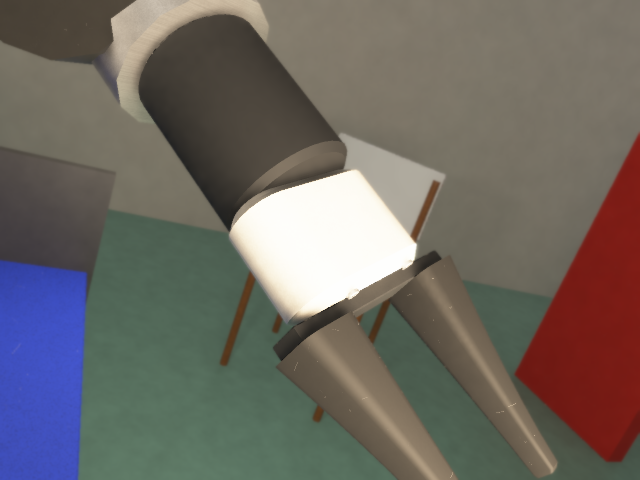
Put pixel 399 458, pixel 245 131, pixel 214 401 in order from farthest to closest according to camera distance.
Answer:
pixel 214 401, pixel 245 131, pixel 399 458

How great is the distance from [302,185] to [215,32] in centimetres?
6.9

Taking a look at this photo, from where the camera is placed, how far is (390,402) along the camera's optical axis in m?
0.176

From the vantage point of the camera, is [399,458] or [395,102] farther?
[395,102]

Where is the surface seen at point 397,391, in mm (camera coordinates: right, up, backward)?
(25, -49, -179)

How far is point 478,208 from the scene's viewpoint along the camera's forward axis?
369.8 centimetres

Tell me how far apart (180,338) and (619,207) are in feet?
6.137

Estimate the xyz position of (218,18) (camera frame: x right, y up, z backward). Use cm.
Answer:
(-4.0, 8.7, -21.8)

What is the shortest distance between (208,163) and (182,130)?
0.018 m

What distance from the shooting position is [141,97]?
0.229m

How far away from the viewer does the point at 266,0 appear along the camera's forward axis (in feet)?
9.020

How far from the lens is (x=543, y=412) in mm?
2410

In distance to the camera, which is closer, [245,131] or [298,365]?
[298,365]

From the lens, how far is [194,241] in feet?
9.474

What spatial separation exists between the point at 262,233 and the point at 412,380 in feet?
7.235

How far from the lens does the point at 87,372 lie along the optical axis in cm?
164.8

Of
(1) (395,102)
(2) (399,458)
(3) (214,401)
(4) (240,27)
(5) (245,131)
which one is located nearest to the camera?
(2) (399,458)

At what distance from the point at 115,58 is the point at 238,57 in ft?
0.162

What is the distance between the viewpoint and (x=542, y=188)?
3.810 m

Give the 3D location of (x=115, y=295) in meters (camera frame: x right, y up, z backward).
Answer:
(-0.783, -0.213, -2.114)

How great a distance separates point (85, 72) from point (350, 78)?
4.447 feet

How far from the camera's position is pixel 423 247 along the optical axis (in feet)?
12.070

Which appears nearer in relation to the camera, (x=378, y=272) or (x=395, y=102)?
(x=378, y=272)
